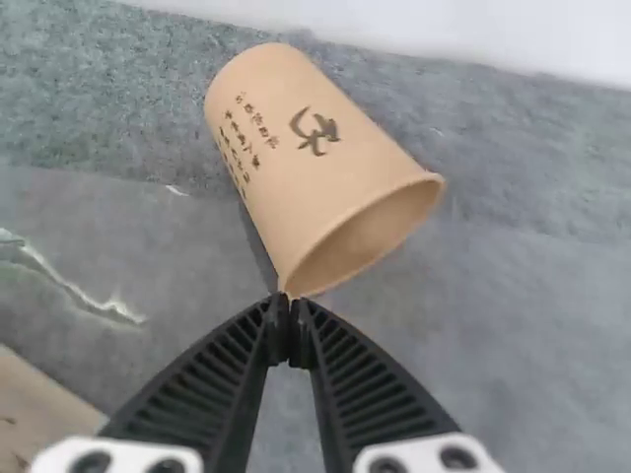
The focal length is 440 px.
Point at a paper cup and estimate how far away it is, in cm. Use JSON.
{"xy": [315, 177], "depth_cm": 14.4}
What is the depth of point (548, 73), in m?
0.26
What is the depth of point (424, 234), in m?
0.22
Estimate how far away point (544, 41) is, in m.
0.24
